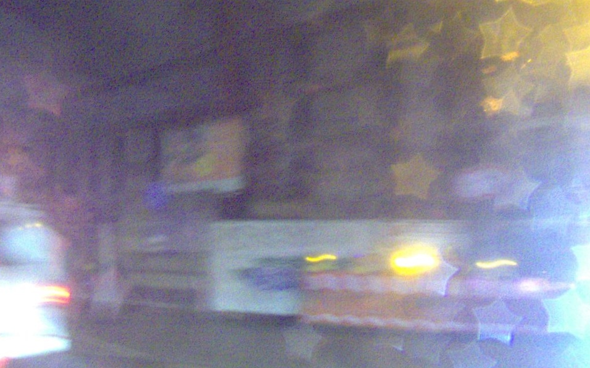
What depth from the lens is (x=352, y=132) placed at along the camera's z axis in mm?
21784

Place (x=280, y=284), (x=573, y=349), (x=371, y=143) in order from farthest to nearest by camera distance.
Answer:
(x=371, y=143)
(x=280, y=284)
(x=573, y=349)

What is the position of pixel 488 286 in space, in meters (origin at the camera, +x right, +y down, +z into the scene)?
(3.20, 1.68, 10.56)

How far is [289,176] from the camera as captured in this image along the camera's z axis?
915 inches

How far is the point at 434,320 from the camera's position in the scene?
10.6 meters

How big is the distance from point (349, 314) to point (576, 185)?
4.62m

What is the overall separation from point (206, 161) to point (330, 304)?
771 centimetres

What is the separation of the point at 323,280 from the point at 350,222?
10532 millimetres

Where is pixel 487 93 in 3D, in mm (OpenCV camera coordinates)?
(5648, -2591, 19232)

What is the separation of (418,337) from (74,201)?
81.4 ft

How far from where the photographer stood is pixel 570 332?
10305 mm

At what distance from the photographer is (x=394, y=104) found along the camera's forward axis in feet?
80.9

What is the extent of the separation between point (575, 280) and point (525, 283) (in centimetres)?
74

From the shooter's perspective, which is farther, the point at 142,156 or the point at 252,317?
the point at 142,156

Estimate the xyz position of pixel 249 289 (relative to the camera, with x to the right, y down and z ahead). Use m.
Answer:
(-0.90, 2.03, 12.03)

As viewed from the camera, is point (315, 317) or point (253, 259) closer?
point (315, 317)

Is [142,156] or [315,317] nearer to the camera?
[315,317]

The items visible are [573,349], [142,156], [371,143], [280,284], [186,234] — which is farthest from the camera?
[142,156]

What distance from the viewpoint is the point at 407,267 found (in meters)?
10.9

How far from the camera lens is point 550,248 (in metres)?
11.5

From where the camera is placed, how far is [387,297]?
10869 millimetres

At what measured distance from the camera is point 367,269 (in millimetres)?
11008

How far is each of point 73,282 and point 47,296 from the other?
14.0 inches
